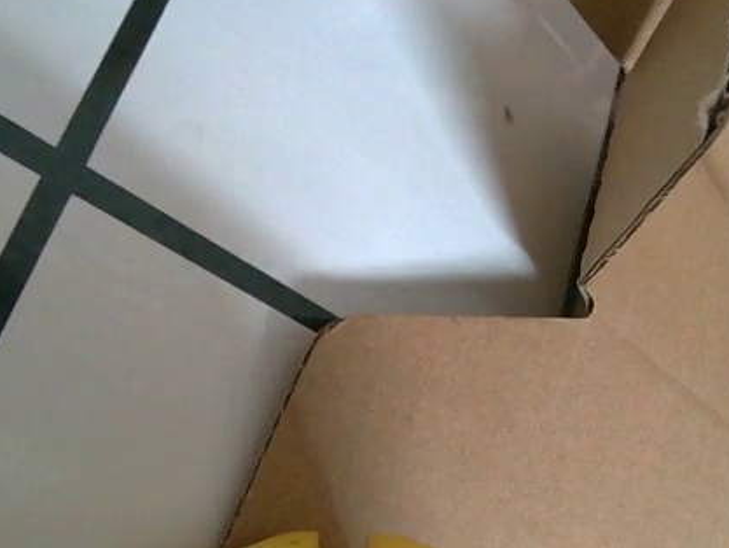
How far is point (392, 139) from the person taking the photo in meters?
0.118

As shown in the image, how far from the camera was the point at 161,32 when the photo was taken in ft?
0.301

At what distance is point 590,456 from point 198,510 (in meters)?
0.089

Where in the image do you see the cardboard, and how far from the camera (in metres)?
(560, 471), 0.137 metres

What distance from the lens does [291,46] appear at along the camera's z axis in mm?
106

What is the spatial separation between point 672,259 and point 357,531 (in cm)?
11.0

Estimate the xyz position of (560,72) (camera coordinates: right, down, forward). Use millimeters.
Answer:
(42, -43, 152)

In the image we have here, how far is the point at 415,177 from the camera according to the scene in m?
0.120

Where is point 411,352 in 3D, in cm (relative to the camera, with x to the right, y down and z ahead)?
(0.8, 1.3, 11.3)

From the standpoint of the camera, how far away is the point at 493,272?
0.132 meters

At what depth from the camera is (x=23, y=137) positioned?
7.9 centimetres

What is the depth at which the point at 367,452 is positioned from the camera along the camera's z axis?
0.106m

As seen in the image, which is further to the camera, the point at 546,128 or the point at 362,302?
the point at 546,128

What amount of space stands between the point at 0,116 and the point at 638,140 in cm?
11.7

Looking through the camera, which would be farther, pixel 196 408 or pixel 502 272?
pixel 502 272

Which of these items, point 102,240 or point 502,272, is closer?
point 102,240

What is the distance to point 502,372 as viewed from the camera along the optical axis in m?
0.127

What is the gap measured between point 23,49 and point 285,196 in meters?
0.039
